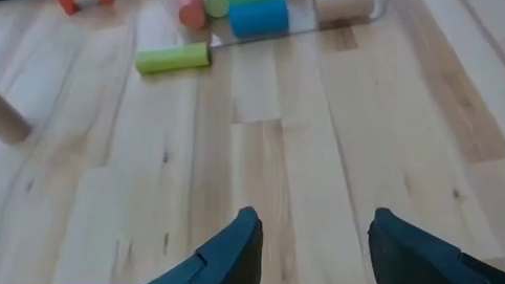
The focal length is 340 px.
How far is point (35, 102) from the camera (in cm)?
35.2
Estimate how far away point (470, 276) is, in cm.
6.3
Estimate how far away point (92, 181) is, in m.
0.287
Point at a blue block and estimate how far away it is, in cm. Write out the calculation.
Location: (260, 18)
Edge pixels: (230, 22), (287, 15)
Apparent size = sqrt((287 - 230)^2 + (22 - 15)^2) = 57 px
Actual size ≈ 6.0 cm
Distance = focal length * actual size / apparent size = 340 * 6.0 / 57 = 35.8 cm
